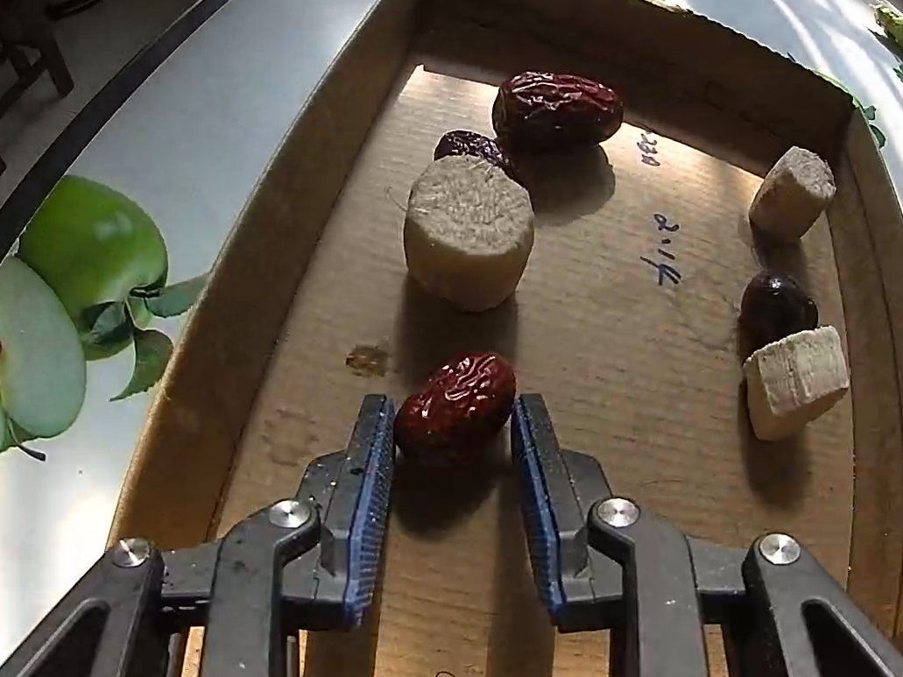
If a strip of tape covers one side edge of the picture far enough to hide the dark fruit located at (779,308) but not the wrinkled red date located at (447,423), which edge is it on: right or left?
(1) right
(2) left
1
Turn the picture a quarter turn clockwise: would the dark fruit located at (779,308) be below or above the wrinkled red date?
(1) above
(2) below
2
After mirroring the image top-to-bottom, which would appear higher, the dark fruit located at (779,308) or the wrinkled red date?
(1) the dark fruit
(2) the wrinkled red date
2
